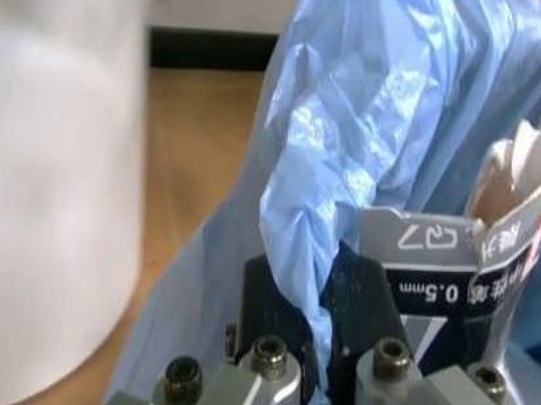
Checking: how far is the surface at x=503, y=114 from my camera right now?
17.7 cm

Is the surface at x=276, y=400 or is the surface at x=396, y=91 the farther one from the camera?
The surface at x=396, y=91

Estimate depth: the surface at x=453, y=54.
14.6 cm

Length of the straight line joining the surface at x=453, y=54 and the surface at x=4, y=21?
24.4 cm

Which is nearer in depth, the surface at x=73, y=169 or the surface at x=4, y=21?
The surface at x=4, y=21

